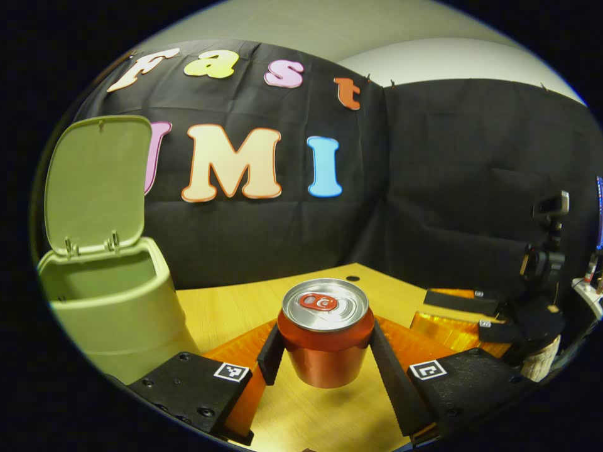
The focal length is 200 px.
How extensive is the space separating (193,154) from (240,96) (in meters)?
0.29

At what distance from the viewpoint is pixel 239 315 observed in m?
0.48

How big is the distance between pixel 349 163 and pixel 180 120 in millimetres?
712

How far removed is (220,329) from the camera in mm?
403

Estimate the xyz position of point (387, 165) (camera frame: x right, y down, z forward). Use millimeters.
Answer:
(445, -372, 953)

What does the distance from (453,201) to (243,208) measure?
87.3 centimetres

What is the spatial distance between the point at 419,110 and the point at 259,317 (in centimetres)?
132.5

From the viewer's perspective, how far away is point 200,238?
59.2 cm

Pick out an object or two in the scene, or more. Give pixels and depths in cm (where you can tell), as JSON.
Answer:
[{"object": "pop can", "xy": [326, 339], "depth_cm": 9.0}, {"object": "garbage bin", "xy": [115, 307]}]

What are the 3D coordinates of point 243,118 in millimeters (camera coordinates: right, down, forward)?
(-214, -419, 589)

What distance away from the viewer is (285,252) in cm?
75.0

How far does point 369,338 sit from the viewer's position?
0.10 metres

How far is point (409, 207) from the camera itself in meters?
0.82

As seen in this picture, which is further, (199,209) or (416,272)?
(416,272)

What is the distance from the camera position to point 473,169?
657mm

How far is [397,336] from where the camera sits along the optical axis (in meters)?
0.09

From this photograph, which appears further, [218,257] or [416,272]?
[416,272]

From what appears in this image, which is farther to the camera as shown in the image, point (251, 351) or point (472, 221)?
point (472, 221)
